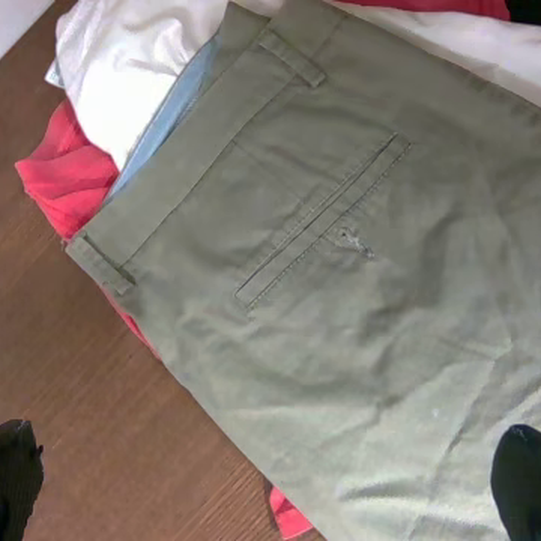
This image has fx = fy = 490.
Centering the tool tip on the grey garment located at <409, 277> calls for a sideways translation of 7.7 cm to the right.
The camera is separated from the grey garment located at <409, 277> by 26.6 cm.
